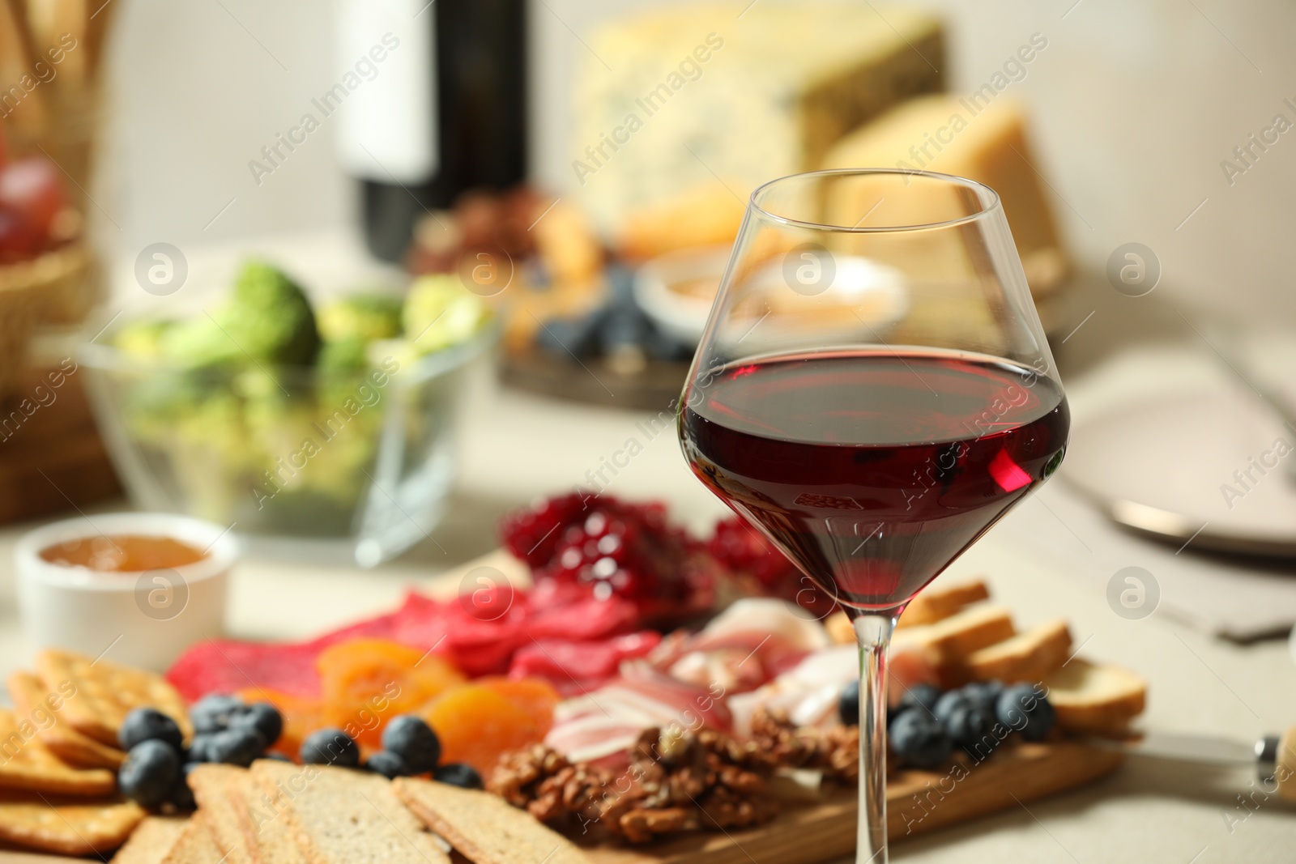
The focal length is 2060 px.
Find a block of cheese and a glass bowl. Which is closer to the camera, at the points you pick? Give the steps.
Block of cheese: at (971, 158), depth ≈ 95.7 cm
Glass bowl: at (288, 444), depth ≈ 71.2 cm
Compare the depths: 71.2 < 95.7
Closer: glass bowl
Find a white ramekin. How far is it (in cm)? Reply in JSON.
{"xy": [126, 596], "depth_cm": 63.3}
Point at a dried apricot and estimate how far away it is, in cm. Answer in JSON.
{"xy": [379, 684], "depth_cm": 59.2}
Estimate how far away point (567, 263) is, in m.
0.992
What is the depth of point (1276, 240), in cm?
100.5
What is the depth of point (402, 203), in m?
1.067
